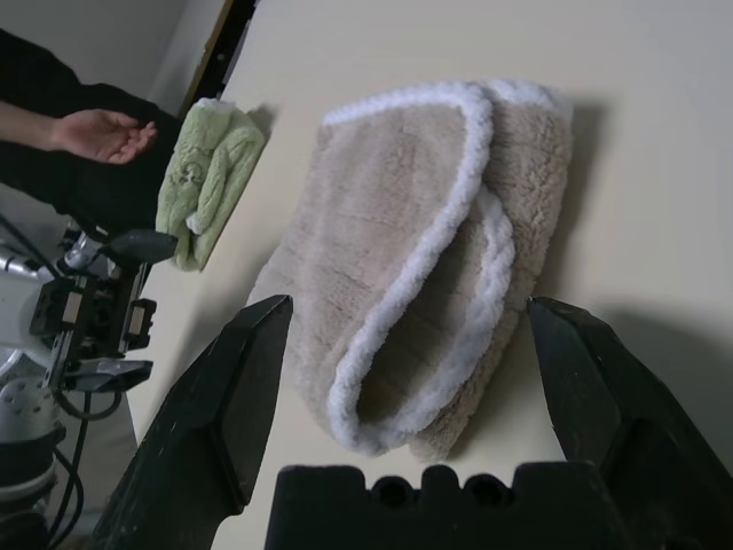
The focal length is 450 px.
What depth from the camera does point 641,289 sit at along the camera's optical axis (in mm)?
128

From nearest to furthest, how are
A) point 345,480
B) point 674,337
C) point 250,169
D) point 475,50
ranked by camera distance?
point 345,480 → point 674,337 → point 475,50 → point 250,169

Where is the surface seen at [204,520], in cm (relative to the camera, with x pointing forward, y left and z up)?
(8.0, 2.8, -4.3)

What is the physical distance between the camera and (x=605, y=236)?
14.2 centimetres

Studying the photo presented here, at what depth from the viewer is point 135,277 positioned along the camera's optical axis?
317 millimetres

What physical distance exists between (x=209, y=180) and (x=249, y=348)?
39.3 cm

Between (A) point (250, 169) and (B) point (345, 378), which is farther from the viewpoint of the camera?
(A) point (250, 169)

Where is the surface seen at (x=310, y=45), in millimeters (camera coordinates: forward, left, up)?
(445, 52, 230)

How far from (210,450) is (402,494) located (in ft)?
0.12

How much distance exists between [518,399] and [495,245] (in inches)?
1.98

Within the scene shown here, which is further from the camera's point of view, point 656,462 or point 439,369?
point 439,369

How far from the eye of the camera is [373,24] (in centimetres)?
34.1

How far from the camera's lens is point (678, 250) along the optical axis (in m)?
0.12

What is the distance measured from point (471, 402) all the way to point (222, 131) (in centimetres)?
39.0

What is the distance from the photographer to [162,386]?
443mm

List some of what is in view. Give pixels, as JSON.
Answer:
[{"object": "layered white-edged folds", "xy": [425, 275]}]

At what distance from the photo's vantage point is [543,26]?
0.642 ft

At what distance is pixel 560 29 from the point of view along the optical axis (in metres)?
0.19
